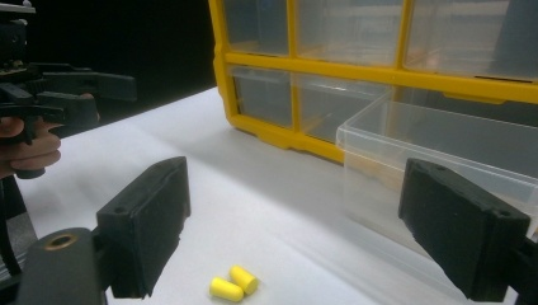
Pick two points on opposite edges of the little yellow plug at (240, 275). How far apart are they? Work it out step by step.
Real span ~ 2.2 cm
Endpoints: (232, 267), (254, 289)
Span in the image = sqrt((254 - 232)**2 + (289 - 267)**2) = 31 px
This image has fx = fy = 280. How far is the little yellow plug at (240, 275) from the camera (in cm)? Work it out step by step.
Depth = focal length * real span / span in the image = 280 * 2.2 / 31 = 19.9 cm
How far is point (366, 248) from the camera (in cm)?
23.0
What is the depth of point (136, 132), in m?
0.476
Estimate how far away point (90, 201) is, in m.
0.317
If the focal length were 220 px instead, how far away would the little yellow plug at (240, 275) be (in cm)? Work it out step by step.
Depth = focal length * real span / span in the image = 220 * 2.2 / 31 = 15.6 cm
